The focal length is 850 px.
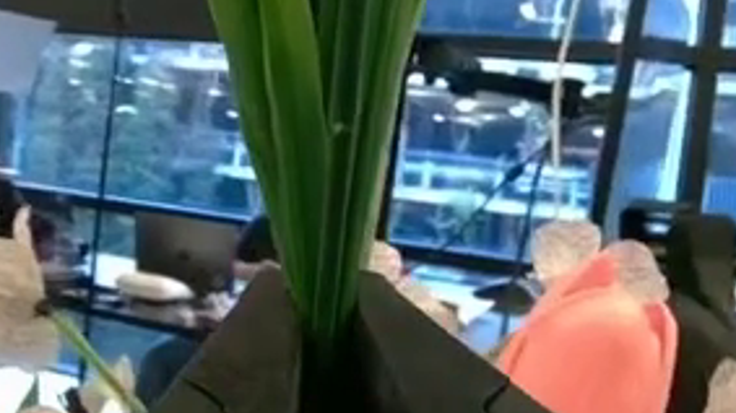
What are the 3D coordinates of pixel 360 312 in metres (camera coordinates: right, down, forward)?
(-0.001, 0.011, 0.093)

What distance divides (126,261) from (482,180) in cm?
127.1

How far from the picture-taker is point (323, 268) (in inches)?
3.78

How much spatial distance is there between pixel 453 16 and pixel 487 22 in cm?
13.3

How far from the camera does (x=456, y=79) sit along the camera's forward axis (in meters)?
1.16

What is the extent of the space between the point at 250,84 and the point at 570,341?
0.311 ft

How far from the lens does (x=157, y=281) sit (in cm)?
222.6

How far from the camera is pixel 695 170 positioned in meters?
3.23

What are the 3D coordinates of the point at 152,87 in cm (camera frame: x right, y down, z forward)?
(-93.4, -51.6, 353.6)

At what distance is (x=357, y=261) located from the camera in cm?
9.7

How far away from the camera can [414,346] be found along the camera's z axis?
8.3cm

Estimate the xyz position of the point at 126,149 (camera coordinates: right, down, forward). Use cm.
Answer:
(-105.2, -24.7, 355.0)

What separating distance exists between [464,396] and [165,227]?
7.808 ft

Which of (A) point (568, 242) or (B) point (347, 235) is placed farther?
(A) point (568, 242)

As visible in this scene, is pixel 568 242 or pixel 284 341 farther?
pixel 568 242

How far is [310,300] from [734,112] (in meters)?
3.39

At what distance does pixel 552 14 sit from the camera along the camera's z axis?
128.58 inches

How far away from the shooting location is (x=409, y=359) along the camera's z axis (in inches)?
3.16

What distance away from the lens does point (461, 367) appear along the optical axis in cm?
7.8

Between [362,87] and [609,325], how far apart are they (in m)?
0.09
